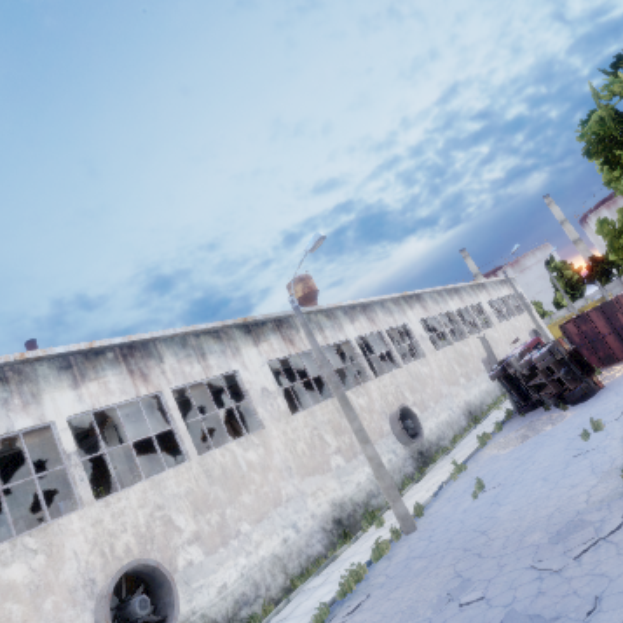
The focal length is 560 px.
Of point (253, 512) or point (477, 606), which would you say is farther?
point (253, 512)

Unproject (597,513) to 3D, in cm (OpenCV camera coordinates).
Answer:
(596, 414, 1198)

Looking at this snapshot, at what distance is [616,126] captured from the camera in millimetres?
15183

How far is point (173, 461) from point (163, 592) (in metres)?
14.3

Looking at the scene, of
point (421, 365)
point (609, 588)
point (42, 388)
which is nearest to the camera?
point (609, 588)

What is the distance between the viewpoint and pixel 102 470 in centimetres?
3438

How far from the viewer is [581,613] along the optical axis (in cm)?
867

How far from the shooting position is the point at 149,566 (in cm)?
1632

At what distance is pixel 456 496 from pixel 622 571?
11.8 meters

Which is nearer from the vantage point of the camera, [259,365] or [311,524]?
[311,524]

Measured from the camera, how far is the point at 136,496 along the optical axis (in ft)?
58.0

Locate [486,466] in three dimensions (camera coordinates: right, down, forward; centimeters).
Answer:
(699, 607, 2289)

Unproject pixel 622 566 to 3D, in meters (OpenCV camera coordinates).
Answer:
(5.01, 4.04, 9.36)

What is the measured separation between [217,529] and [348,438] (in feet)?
30.2

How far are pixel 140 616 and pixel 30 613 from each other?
8.83 feet

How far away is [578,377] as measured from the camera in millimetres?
25218

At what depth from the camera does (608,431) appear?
700 inches

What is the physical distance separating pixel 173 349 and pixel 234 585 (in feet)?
27.0

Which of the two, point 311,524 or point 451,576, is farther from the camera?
point 311,524

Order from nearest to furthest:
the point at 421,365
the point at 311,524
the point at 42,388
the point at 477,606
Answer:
the point at 477,606, the point at 42,388, the point at 311,524, the point at 421,365

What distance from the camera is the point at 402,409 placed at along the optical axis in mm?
31386

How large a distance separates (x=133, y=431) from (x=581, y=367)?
27.2 meters

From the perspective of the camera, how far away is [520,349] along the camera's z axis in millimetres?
31185
